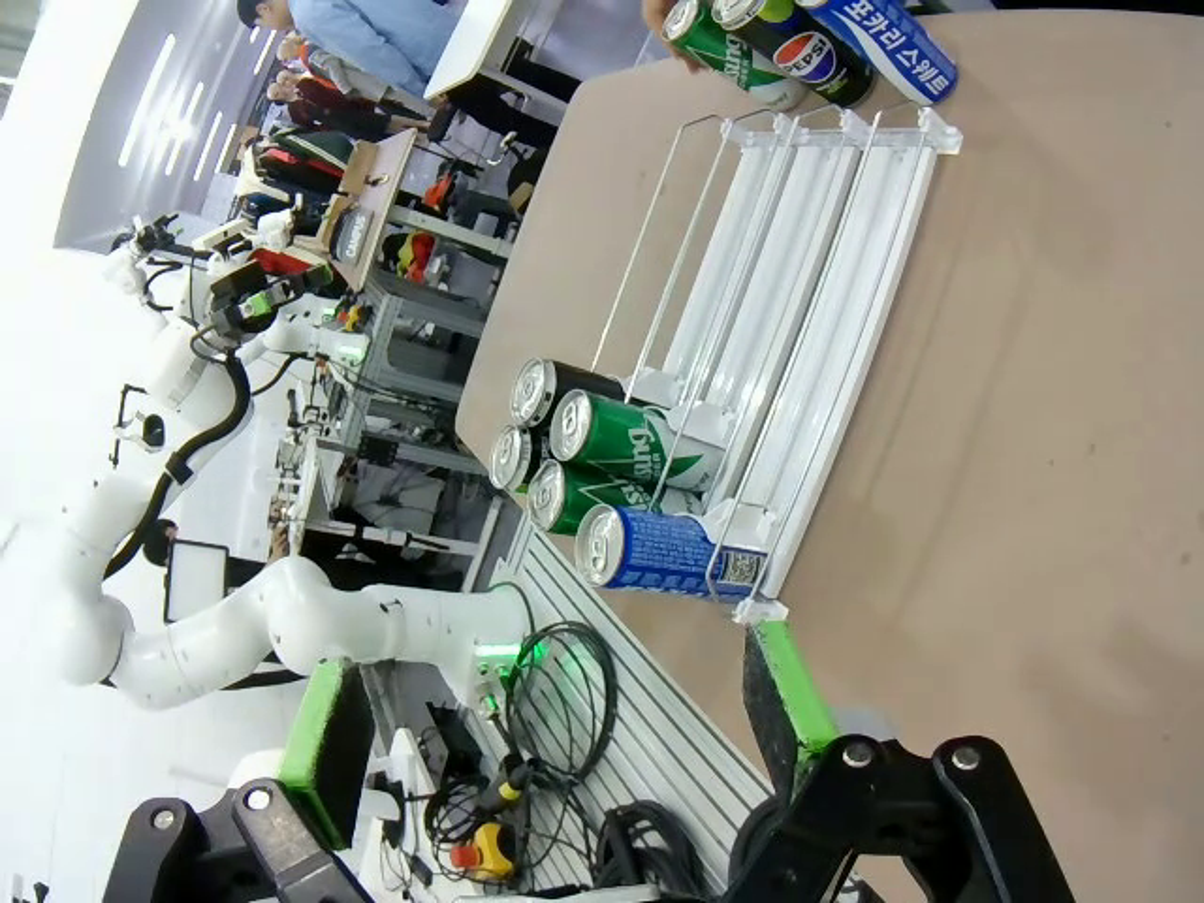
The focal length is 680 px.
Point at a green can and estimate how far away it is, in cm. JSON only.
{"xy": [616, 437], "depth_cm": 47.2}
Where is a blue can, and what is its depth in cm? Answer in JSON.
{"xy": [879, 29], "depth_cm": 36.3}
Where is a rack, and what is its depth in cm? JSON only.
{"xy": [759, 377], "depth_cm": 52.4}
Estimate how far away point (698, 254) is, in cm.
63.1
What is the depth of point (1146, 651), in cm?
25.8
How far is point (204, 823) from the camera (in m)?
0.08
